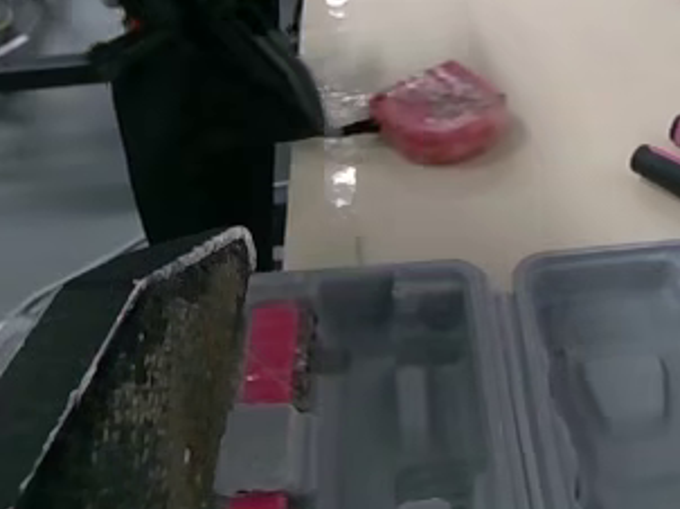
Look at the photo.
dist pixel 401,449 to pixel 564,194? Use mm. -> 154 mm
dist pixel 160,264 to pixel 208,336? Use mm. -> 11 mm
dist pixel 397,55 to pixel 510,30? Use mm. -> 69 mm
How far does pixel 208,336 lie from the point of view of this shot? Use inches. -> 3.5 in
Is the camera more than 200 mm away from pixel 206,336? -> no
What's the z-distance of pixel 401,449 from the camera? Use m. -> 0.271 m
